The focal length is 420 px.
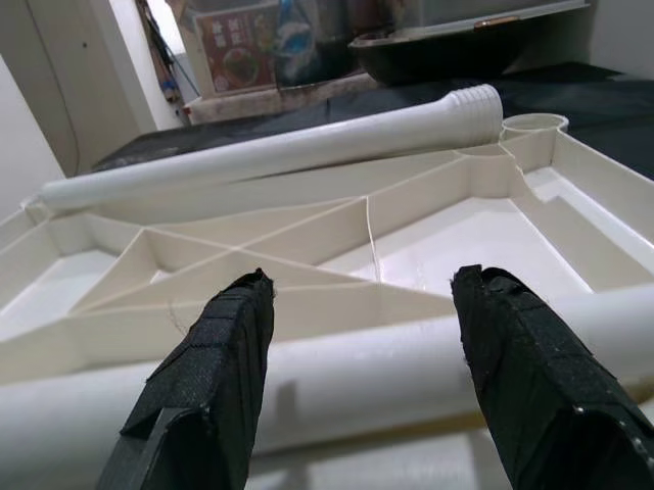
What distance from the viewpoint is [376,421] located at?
0.447 ft

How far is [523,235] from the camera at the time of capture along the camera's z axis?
25.8 centimetres

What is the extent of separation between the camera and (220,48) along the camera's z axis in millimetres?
1034

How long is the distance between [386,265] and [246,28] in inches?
37.51

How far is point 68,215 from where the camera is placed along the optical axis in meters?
0.368

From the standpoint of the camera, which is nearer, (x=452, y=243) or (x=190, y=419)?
(x=190, y=419)

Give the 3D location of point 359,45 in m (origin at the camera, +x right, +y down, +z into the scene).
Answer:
(0.063, -0.378, 0.801)

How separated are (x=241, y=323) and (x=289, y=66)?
1052mm

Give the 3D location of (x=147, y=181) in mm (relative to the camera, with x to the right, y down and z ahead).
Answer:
(-152, -51, 353)

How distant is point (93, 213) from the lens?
0.363 metres

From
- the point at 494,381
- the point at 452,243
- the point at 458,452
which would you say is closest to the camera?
the point at 494,381

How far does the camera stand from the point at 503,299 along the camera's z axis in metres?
0.082

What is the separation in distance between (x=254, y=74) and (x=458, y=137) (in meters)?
0.852

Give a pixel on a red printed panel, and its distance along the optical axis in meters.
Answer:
[236, 64], 1.051 meters

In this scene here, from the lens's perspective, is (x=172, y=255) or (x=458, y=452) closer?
(x=458, y=452)

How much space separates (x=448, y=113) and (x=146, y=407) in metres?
0.323

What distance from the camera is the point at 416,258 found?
25.4 cm

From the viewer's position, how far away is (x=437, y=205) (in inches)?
11.83
